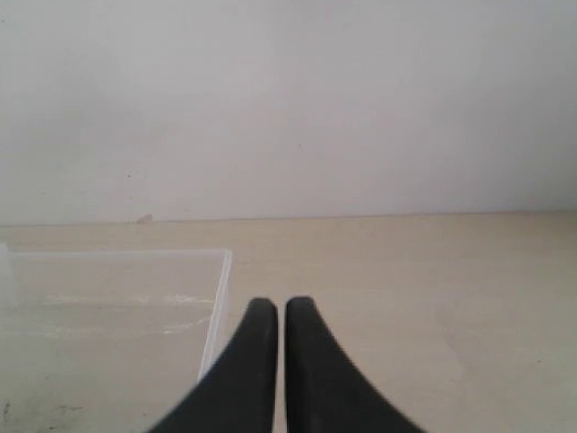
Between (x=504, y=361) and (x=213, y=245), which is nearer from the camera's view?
(x=504, y=361)

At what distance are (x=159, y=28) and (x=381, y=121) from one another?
281 millimetres

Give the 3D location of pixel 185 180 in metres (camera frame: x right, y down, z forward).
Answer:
(-0.133, -0.047, 0.695)

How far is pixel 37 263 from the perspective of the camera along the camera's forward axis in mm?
530

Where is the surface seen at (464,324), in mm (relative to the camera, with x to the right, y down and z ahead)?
(158, 97, 492)

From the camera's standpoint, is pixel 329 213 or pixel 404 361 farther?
pixel 329 213

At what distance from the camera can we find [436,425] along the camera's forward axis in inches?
15.30

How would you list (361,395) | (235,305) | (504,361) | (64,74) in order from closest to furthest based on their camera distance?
(361,395) < (504,361) < (235,305) < (64,74)

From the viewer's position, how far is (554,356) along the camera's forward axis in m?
0.45

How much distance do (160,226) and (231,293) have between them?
204mm

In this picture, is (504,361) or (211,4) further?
(211,4)

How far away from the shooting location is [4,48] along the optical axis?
0.62m

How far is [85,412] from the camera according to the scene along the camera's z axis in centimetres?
41.2

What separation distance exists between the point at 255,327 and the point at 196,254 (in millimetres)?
421

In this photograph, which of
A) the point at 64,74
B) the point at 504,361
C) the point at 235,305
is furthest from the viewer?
the point at 64,74

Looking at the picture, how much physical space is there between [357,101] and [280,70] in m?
0.10

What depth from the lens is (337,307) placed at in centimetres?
52.4

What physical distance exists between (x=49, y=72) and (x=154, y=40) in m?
0.13

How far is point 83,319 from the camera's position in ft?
1.72

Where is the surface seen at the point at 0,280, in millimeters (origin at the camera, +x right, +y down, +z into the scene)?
(-284, 63, 538)

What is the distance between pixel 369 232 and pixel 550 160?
0.792ft

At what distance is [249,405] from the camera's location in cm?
7.8

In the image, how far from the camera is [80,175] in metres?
0.69
